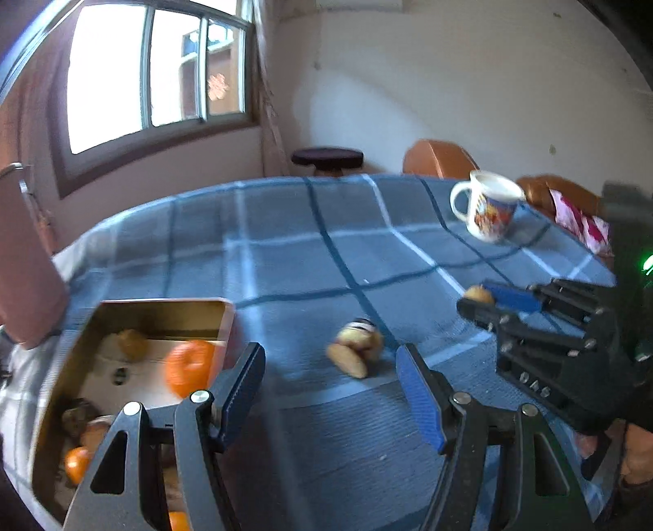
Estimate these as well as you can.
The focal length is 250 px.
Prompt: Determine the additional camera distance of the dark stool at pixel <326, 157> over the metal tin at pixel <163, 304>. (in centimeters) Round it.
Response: 165 cm.

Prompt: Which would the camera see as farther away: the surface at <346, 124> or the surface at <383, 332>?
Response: The surface at <346, 124>.

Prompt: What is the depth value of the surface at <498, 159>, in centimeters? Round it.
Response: 184 cm.

